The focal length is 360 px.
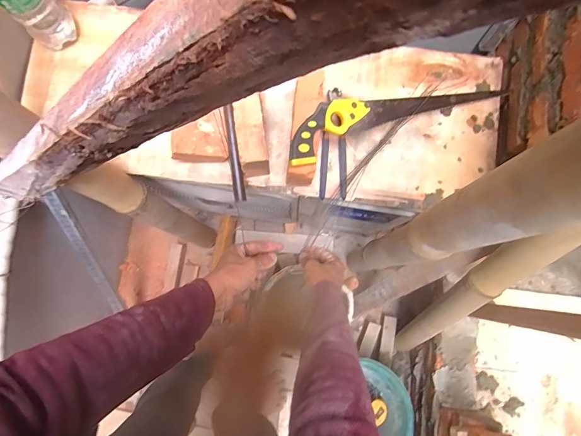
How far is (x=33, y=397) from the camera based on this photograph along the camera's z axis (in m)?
0.275

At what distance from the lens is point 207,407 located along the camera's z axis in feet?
3.549

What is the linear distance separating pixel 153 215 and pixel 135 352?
0.468 m

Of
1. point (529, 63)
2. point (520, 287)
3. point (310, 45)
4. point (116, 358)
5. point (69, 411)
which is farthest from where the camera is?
point (520, 287)

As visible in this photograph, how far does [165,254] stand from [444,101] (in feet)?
3.079

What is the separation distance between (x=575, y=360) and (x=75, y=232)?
1305 mm

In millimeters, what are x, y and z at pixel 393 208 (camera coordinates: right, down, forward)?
(207, -18, 718)

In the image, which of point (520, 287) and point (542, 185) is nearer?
point (542, 185)

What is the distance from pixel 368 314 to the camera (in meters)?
1.185

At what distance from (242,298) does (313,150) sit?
725 millimetres

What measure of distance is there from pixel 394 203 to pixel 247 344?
713mm

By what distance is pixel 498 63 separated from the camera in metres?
0.728

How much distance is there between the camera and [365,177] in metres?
0.701

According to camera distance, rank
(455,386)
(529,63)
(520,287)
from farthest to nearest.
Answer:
(520,287) > (455,386) > (529,63)

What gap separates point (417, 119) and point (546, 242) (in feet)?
1.133

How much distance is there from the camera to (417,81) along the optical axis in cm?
72.9

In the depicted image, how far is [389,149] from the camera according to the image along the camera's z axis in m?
0.709

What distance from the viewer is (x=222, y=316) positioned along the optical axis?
1147mm

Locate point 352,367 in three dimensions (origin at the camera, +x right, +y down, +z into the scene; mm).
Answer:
(68, 164, 392)

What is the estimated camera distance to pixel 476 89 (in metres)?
0.726

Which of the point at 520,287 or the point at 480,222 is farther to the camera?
the point at 520,287

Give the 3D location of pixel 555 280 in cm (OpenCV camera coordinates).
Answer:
(79.2, 18.5, 107.0)
